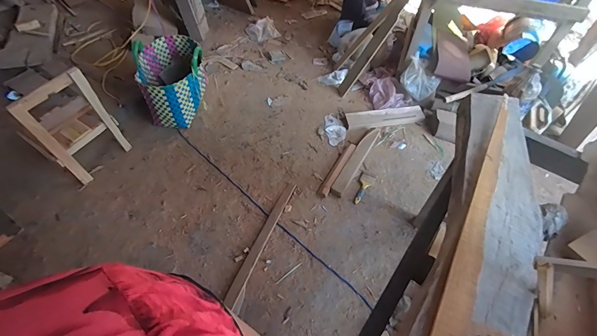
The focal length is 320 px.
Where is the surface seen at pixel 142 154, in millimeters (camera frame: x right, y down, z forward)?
(-904, -77, 1862)

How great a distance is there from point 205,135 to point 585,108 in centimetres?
217.6

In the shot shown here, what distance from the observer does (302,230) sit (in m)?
1.498

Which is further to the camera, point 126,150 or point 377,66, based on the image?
point 377,66

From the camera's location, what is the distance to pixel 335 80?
7.245 ft

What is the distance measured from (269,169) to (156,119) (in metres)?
0.765

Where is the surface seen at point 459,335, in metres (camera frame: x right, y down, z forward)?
(0.262, 0.271, 0.521)

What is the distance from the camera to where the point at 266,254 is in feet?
4.692

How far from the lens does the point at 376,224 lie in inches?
59.86

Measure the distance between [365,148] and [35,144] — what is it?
169.7cm

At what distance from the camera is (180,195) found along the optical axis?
165.0 centimetres

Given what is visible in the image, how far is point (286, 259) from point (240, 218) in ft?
1.005

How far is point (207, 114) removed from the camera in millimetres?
2004

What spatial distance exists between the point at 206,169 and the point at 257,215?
16.10 inches

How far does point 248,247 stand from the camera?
1.443 m

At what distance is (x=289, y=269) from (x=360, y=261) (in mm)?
314

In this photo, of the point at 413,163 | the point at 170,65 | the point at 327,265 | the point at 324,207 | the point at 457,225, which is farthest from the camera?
the point at 170,65

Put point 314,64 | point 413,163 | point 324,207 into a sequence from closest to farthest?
point 324,207, point 413,163, point 314,64

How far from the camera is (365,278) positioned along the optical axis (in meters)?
1.374

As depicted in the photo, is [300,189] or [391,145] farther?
[391,145]

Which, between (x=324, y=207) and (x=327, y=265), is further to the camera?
(x=324, y=207)

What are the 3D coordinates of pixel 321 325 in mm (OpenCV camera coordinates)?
(90, 618, 1259)

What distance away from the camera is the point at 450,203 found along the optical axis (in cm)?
73.2
